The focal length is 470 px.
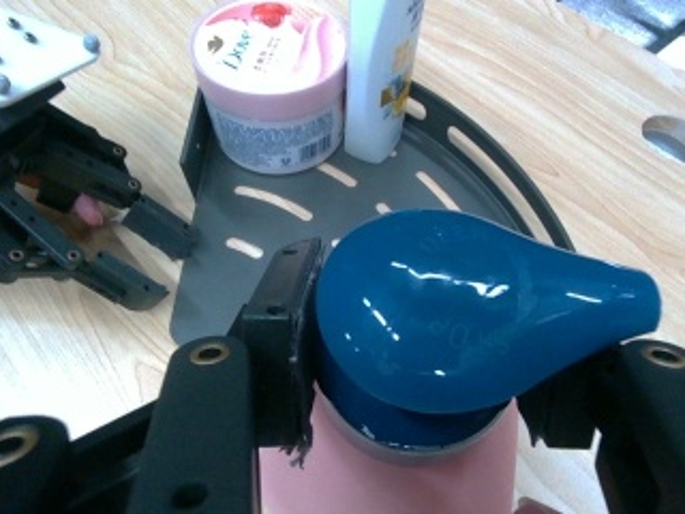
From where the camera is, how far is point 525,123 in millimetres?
351

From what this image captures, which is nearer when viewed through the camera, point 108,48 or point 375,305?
point 375,305

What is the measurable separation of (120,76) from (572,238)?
35.4cm

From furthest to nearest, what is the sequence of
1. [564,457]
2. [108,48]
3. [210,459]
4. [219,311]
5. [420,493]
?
[108,48], [219,311], [564,457], [420,493], [210,459]

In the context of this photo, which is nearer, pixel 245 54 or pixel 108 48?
pixel 245 54

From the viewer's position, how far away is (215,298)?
0.270 m

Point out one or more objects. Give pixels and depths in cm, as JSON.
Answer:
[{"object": "glossy blue teardrop-shaped cap", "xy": [465, 322], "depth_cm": 6.8}, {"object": "cream jar", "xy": [272, 82], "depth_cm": 26.0}, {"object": "pink bottle", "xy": [412, 459], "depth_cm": 8.3}]

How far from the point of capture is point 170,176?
12.45 inches

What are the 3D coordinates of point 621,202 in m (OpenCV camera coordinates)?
(0.195, -0.038, 0.315)

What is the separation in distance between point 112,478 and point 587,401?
7.6 cm

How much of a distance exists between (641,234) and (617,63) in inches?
7.21

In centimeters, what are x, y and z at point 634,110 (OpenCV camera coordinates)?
(23.5, -11.8, 36.3)

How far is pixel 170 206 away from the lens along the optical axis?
0.999 ft

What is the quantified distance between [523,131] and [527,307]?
0.317m

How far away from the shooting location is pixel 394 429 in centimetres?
7.8

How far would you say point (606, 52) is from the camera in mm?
400

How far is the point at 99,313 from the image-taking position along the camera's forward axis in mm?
266

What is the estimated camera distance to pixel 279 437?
0.078 meters
